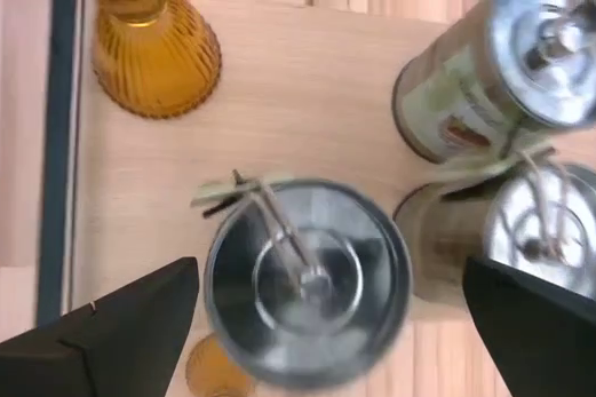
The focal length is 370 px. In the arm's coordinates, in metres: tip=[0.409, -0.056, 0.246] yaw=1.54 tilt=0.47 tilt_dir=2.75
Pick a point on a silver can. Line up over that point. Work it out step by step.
Silver can: pixel (310, 280)
Where the gripper would land: (315, 265)
Offset right in the picture ≈ -0.002 m
Offset up in the picture ≈ -0.006 m
Picture right, in the arm's axes = (cos(yaw), sin(yaw)) = (cos(1.54), sin(1.54)) = (0.031, 1.000)
Picture up, in the arm's axes = (-sin(yaw), cos(yaw)) = (-1.000, 0.031)
Move = offset right × picture right + offset up × picture up = -0.002 × (0.031, 1.000) + (-0.006) × (-1.000, 0.031) = (0.006, -0.002) m
New position = tip + move = (0.409, -0.056) + (0.006, -0.002) = (0.415, -0.058) m
Length of the move = √(0.006² + (-0.002)²) = 0.006 m
Lined up before moving (within 0.02 m)? 0.006 < 0.02, so yes
